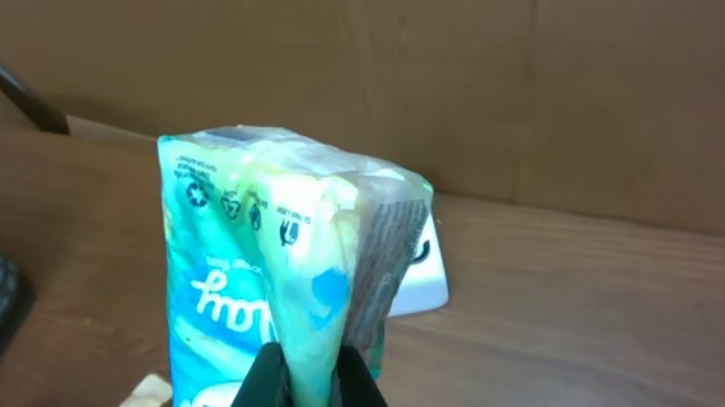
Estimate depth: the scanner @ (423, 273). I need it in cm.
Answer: 45.4
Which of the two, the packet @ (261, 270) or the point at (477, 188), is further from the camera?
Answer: point at (477, 188)
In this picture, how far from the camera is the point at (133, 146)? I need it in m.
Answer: 0.740
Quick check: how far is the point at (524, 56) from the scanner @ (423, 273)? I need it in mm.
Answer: 202
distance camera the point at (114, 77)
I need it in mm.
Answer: 612
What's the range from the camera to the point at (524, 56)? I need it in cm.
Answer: 37.9
